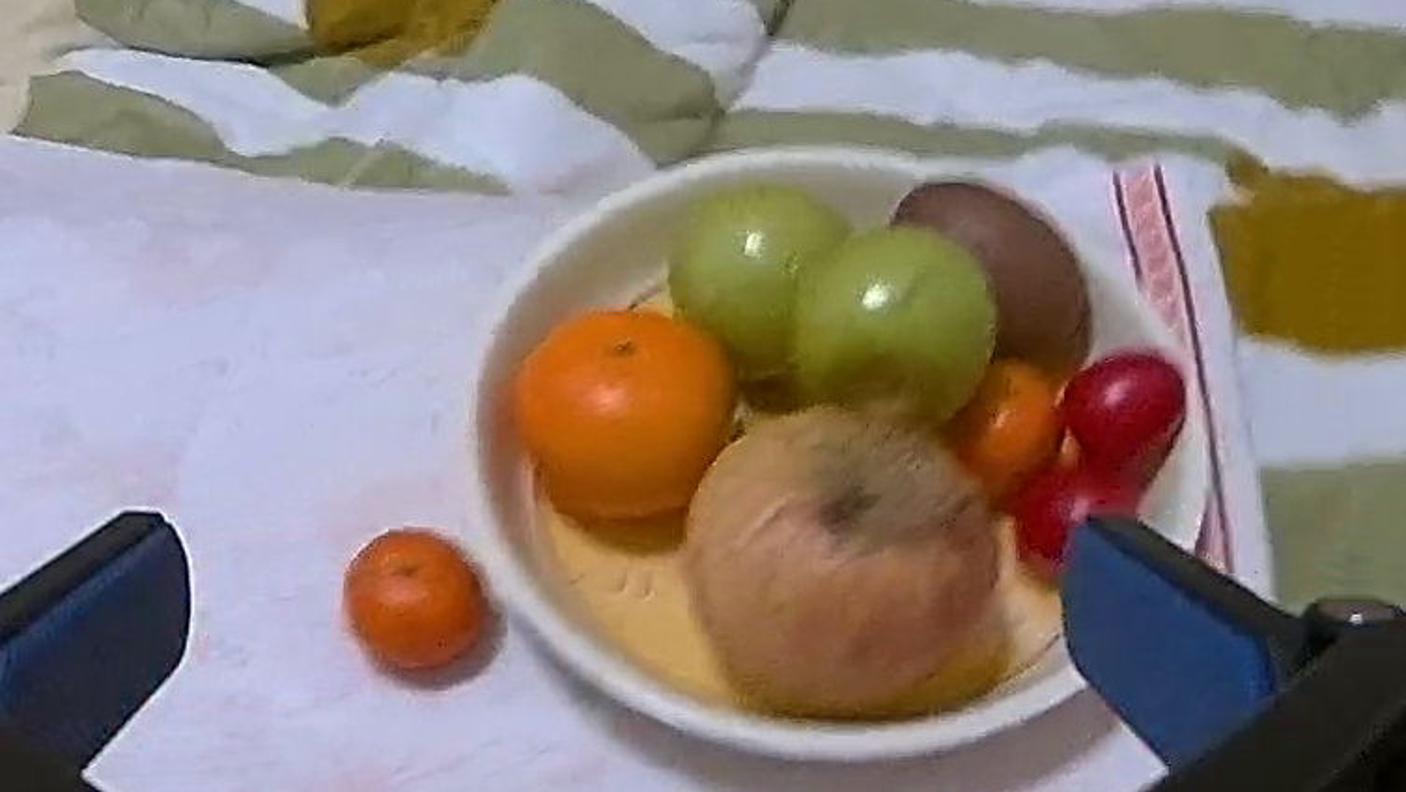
[request] Please state which is smaller in reality, the brownish apple or the small mandarin. Format: JSON
[reply] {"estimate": "small mandarin"}
[request] In the photo, does the cream bowl at (x=531, y=337) lie right or left of the pink-and-white towel at (x=152, y=337)? Format: JSON
[reply] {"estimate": "right"}
[request] If the robot picked up the cream bowl at (x=531, y=337), would it need to carry it left or right to reach the brownish apple? Format: JSON
[reply] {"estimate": "right"}
[request] hey, quick one: which side does the small mandarin need to scoot toward to be centred horizontally in the picture? Format: JSON
[reply] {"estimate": "right"}
